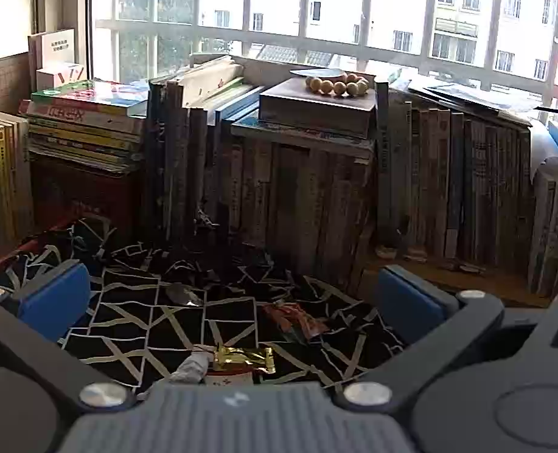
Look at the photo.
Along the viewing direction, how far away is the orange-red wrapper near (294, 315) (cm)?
61.1 cm
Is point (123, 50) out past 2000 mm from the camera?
no
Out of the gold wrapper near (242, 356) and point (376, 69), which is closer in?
the gold wrapper near (242, 356)
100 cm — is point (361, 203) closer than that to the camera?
yes
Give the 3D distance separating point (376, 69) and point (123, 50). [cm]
56.9 cm
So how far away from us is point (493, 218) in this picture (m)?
0.592 m
